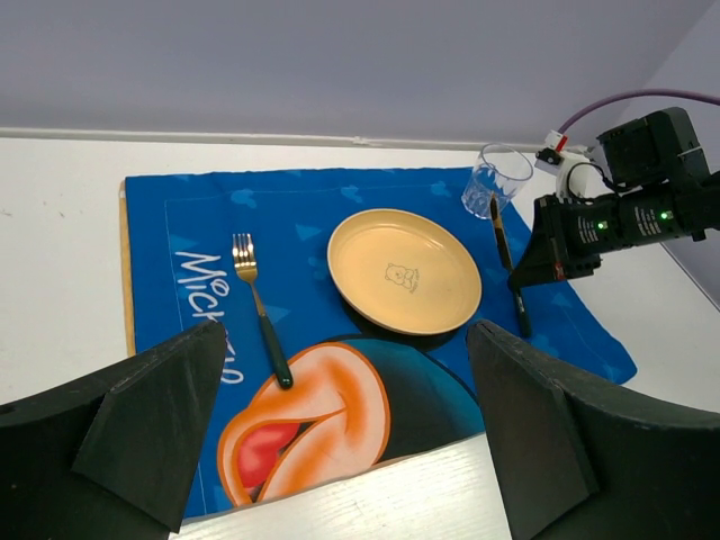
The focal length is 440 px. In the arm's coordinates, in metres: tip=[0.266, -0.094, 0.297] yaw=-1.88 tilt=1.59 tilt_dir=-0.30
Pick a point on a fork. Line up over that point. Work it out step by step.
Fork: at (243, 248)
Where the gripper would land: (271, 512)
Error right in the picture ~ -0.069 m
Error up in the picture ~ 0.276 m
Picture right, in the arm's axes = (cos(yaw), sin(yaw)) = (cos(-1.88), sin(-1.88)) = (-0.304, -0.953)
Picture up, in the arm's axes = (-sin(yaw), cos(yaw)) = (0.953, -0.304)
Move = error right * picture right + error up * picture up = -0.069 * (-0.304, -0.953) + 0.276 * (0.953, -0.304) = (0.284, -0.018) m
Target = tip + move = (0.266, -0.094) + (0.284, -0.018) = (0.550, -0.112) m
Length of the move = sqrt(0.284**2 + (-0.018)**2) = 0.285 m
Lined up before the move (within 0.02 m)? 0.285 >= 0.02, so no
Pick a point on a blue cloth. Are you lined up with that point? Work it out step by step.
Blue cloth: at (183, 218)
Where the gripper would land: (271, 512)
Error right in the picture ~ -0.146 m
Error up in the picture ~ 0.310 m
Picture right, in the arm's axes = (cos(yaw), sin(yaw)) = (cos(-1.88), sin(-1.88)) = (-0.304, -0.953)
Picture up, in the arm's axes = (-sin(yaw), cos(yaw)) = (0.953, -0.304)
Move = error right * picture right + error up * picture up = -0.146 * (-0.304, -0.953) + 0.310 * (0.953, -0.304) = (0.340, 0.045) m
Target = tip + move = (0.266, -0.094) + (0.340, 0.045) = (0.606, -0.049) m
Length of the move = sqrt(0.340**2 + 0.045**2) = 0.343 m
Lined up (within 0.02 m)? 0.343 >= 0.02, so no
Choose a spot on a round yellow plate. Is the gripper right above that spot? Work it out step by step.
Round yellow plate: at (401, 269)
Where the gripper would land: (271, 512)
Error right in the picture ~ 0.128 m
Error up in the picture ~ 0.287 m
Picture right, in the arm's axes = (cos(yaw), sin(yaw)) = (cos(-1.88), sin(-1.88)) = (-0.304, -0.953)
Picture up, in the arm's axes = (-sin(yaw), cos(yaw)) = (0.953, -0.304)
Move = error right * picture right + error up * picture up = 0.128 * (-0.304, -0.953) + 0.287 * (0.953, -0.304) = (0.235, -0.209) m
Target = tip + move = (0.266, -0.094) + (0.235, -0.209) = (0.501, -0.303) m
Length of the move = sqrt(0.235**2 + (-0.209)**2) = 0.314 m
Lined up (within 0.02 m)? 0.314 >= 0.02, so no
